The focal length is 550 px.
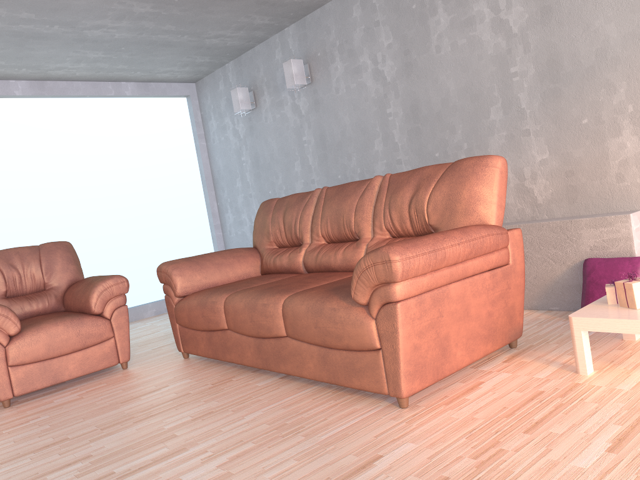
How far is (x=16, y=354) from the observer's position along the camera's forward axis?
3.22 metres

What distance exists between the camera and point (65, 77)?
530 cm

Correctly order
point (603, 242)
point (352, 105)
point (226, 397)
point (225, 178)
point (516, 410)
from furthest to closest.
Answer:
point (225, 178) > point (352, 105) > point (603, 242) > point (226, 397) > point (516, 410)

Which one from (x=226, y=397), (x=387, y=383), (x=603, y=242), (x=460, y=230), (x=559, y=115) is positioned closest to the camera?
(x=387, y=383)

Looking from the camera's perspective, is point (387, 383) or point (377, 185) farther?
point (377, 185)

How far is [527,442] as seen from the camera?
5.74 feet

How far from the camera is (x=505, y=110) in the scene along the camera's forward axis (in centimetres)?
350

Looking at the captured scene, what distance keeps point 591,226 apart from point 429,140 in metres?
1.34

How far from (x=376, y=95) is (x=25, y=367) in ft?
9.99

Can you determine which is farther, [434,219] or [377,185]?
[377,185]

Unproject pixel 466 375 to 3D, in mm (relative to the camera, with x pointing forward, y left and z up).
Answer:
(2453, -649, -599)

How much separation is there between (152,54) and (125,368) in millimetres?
2916

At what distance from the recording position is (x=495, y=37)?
3.47 metres

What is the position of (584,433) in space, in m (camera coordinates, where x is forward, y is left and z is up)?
(1.75, -0.83, -0.61)

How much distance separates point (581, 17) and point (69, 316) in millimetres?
3513

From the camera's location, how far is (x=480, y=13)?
352cm

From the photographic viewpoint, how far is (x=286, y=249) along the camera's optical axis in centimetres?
374

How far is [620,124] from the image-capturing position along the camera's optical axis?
301cm

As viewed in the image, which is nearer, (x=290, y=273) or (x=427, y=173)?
(x=427, y=173)

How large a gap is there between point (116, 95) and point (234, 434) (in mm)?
4545

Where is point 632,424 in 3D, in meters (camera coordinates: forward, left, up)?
(1.75, -0.99, -0.58)

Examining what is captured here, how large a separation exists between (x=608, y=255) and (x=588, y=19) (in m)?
1.30

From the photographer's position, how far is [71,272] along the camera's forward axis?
407 cm
